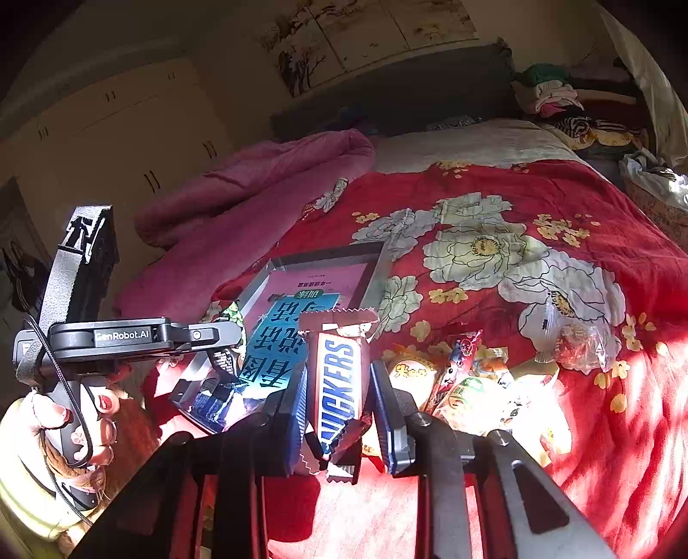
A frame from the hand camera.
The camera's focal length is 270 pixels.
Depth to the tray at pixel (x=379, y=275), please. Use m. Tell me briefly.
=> From the lens, the tray at pixel (x=379, y=275) is about 0.323 m away.
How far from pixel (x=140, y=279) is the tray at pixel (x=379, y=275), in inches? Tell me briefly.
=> The segment joining the tray at pixel (x=379, y=275) and pixel (x=140, y=279) has a length of 20.8 in.
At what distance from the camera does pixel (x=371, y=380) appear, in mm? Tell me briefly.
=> The estimated depth of pixel (x=371, y=380) from the camera is 110 mm.
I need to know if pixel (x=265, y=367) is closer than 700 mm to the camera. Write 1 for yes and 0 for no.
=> 1
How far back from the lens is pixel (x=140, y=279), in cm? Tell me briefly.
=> The camera sees pixel (x=140, y=279) at a depth of 47.7 cm.
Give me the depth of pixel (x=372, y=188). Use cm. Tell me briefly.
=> From where the picture was taken, pixel (x=372, y=188) is about 64.3 cm away.
